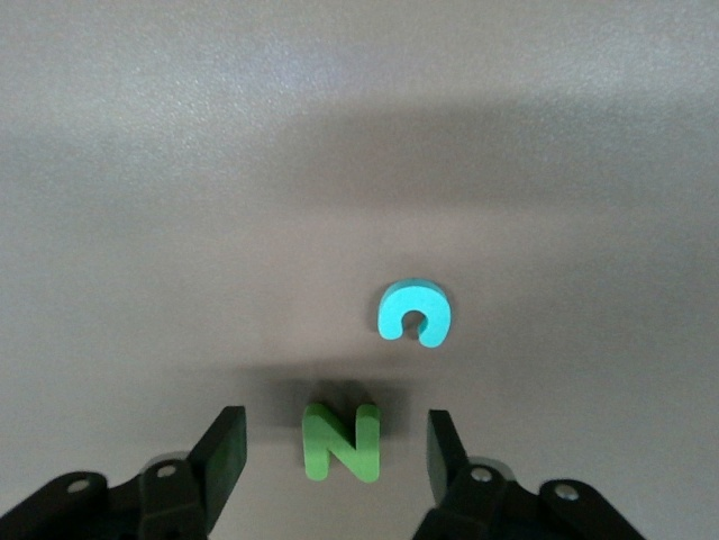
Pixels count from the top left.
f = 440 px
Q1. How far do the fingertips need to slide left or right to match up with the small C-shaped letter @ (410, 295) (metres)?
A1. 0.026 m right

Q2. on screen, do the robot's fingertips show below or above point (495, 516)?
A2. above

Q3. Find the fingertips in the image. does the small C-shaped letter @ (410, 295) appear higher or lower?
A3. higher

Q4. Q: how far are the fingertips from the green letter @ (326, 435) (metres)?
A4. 0.004 m

